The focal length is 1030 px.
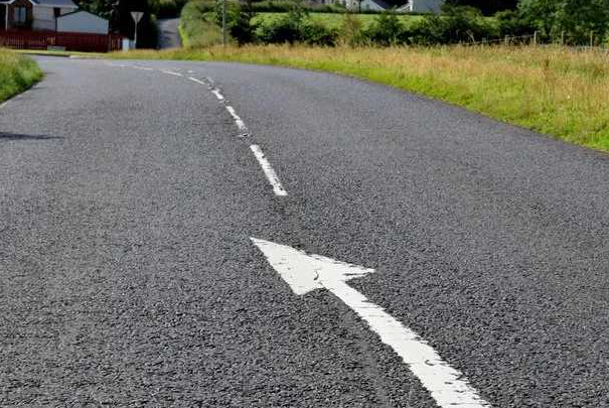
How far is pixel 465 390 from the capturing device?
4.68 metres

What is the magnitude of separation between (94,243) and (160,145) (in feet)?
19.5

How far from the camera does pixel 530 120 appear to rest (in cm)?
1769

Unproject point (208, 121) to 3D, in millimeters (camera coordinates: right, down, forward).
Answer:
(-1512, -1311, 16516)

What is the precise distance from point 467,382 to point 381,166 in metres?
7.38

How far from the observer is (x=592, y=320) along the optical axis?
19.2 feet

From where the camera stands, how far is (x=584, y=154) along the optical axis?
1377 cm

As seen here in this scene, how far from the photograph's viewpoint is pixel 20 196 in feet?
32.0

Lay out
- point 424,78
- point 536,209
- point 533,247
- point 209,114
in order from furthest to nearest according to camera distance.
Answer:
point 424,78, point 209,114, point 536,209, point 533,247

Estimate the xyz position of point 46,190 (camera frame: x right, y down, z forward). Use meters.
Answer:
(-2.47, -0.13, 10.10)

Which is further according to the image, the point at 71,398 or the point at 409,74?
the point at 409,74

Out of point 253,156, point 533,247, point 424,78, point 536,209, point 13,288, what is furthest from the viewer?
point 424,78

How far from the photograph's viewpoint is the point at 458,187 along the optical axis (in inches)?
423

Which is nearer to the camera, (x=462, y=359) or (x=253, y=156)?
(x=462, y=359)

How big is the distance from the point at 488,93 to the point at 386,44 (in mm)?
26788

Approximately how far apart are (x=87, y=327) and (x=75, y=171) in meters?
5.90

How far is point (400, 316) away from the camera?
591 cm

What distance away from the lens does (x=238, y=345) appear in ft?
17.6

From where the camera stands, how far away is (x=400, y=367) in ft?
16.4

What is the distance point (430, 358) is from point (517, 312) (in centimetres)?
105

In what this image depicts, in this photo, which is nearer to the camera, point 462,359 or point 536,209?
point 462,359

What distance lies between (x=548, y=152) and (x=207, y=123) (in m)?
5.40

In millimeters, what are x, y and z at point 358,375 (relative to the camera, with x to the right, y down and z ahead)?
(257, 807, 4886)
